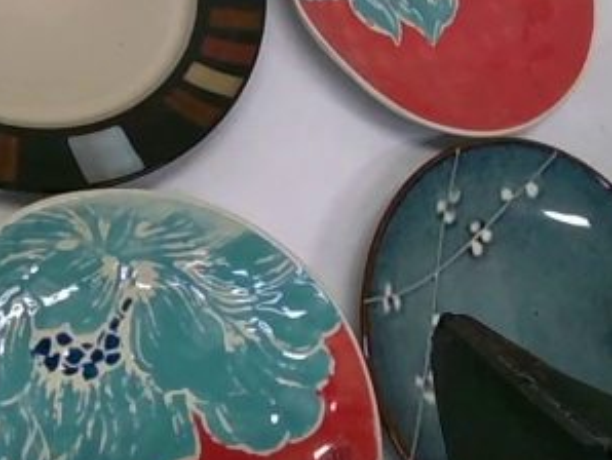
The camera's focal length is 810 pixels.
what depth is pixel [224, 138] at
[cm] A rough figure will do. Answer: Approx. 40cm.
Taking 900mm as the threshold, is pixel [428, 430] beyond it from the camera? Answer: No.
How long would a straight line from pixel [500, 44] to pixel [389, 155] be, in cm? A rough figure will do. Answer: Approx. 10cm.
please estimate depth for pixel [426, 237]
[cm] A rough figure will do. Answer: Approx. 42cm.
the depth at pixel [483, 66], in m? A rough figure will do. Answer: Approx. 0.46m.
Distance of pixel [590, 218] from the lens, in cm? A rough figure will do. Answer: Approx. 47cm.
